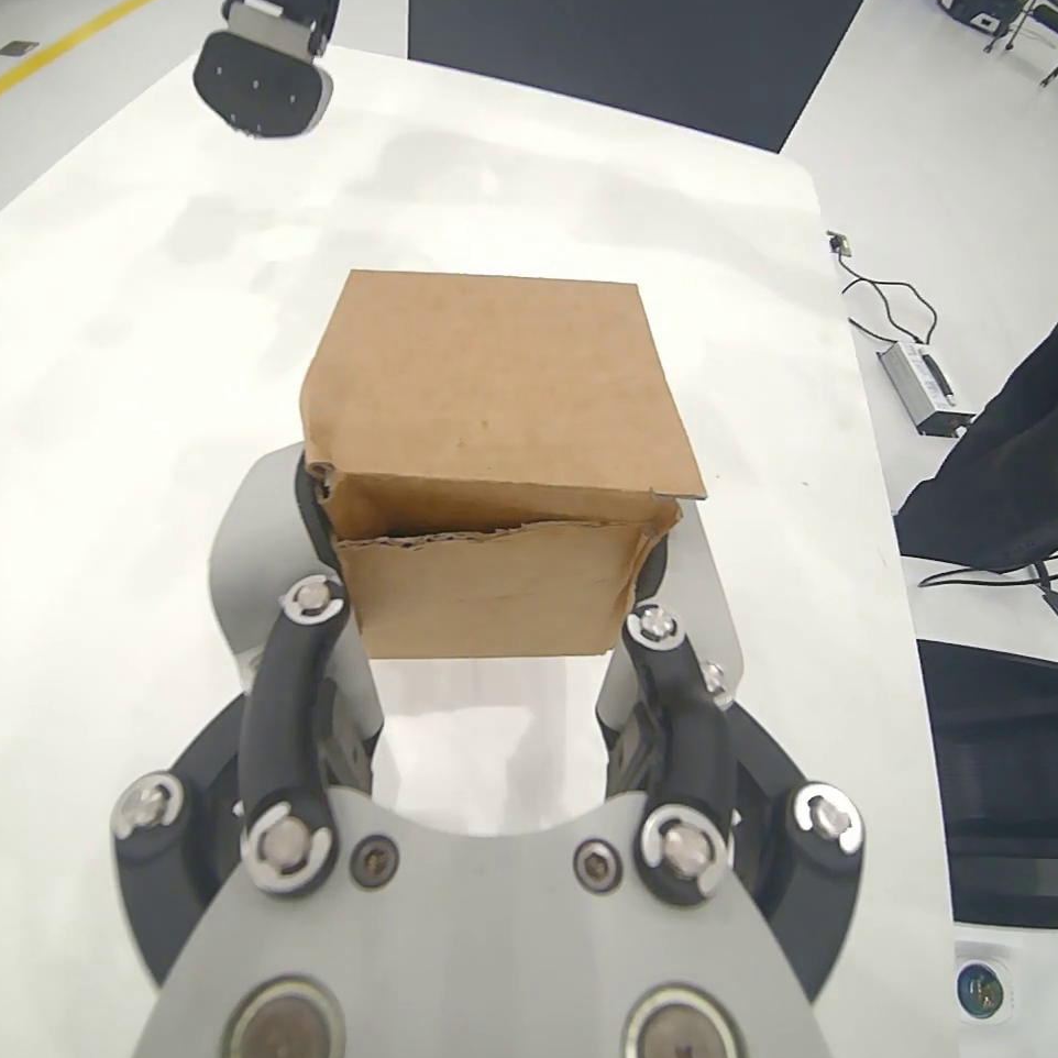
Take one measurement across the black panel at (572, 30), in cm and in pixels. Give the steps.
Physical span ≈ 75.1 cm
Edges: (408, 30), (847, 30)
Span in pixels = 847 - 408 = 439 px
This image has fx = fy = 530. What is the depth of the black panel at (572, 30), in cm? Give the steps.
Depth = focal length · physical span / span in pixels = 530 · 75.1 / 439 = 90.7 cm
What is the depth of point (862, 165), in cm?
214.6
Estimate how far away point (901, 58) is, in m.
3.092
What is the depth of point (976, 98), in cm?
295.5
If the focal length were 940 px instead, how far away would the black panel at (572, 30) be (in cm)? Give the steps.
Depth = focal length · physical span / span in pixels = 940 · 75.1 / 439 = 160.8 cm
